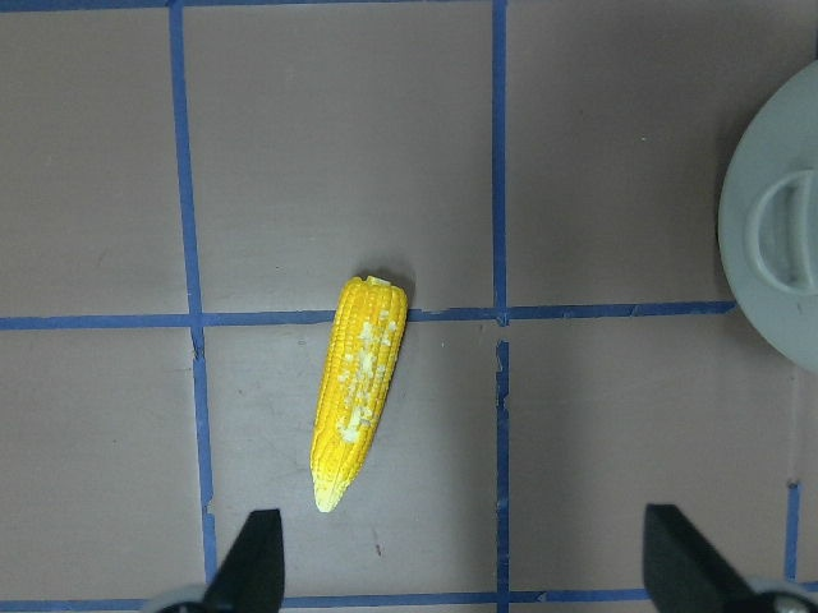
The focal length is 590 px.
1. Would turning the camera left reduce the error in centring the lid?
no
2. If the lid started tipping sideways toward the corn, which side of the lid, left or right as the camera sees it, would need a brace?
left
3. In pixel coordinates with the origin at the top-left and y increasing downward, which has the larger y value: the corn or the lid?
the corn
